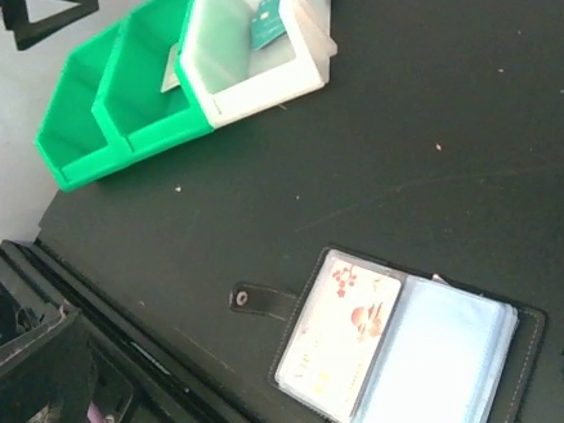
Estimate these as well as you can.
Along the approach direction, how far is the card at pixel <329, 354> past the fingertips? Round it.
About 16 cm, forward only.
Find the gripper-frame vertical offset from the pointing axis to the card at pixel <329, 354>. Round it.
Move 17 cm down.
